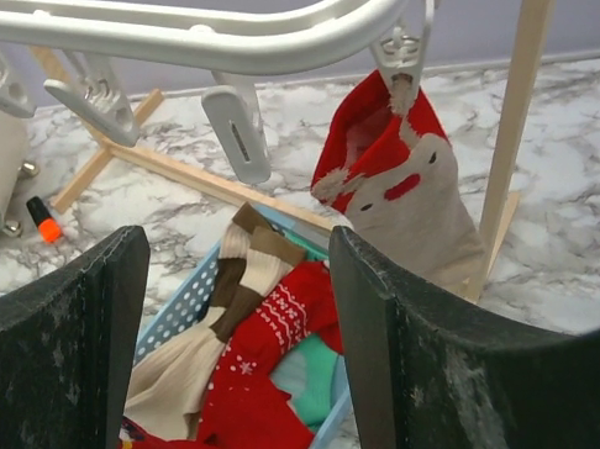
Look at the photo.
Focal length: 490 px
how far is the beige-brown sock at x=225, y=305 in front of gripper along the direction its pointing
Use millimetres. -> Approximately 160 millimetres.
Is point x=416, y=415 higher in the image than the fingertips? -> Nope.
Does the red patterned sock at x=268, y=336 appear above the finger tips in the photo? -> Nope.
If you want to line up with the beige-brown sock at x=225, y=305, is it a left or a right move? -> Left.
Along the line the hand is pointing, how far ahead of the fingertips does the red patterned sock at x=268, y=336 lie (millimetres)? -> Approximately 112 millimetres.
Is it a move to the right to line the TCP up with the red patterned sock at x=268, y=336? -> Yep.
